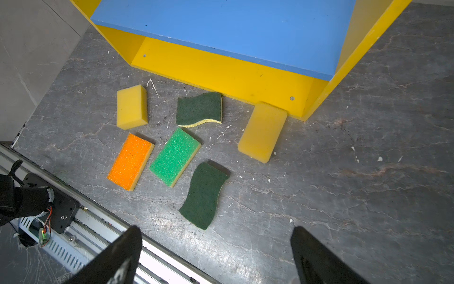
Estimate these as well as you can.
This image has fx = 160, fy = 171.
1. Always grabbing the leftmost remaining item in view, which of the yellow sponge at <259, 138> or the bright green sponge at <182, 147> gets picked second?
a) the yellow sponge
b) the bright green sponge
a
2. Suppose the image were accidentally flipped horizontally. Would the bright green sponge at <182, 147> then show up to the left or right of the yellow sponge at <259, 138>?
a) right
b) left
a
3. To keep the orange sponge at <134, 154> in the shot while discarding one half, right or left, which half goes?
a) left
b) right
b
